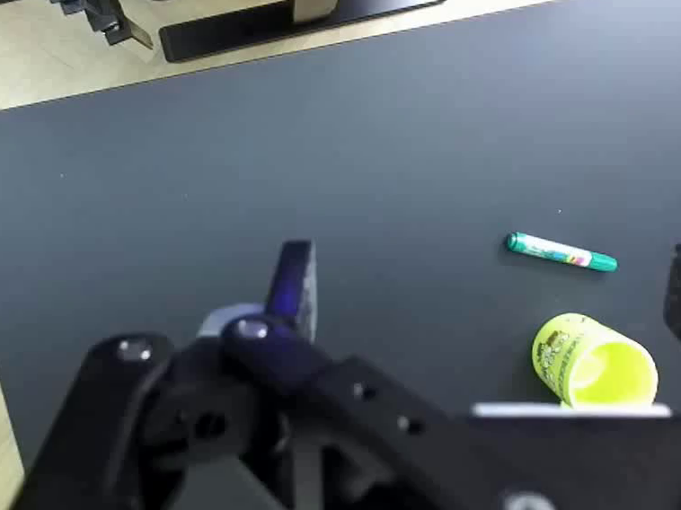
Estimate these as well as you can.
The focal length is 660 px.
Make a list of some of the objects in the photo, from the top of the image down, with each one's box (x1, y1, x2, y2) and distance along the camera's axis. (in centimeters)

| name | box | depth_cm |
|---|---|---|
| green marker | [506, 233, 617, 272] | 66.6 |
| yellow cup | [532, 313, 658, 409] | 69.8 |

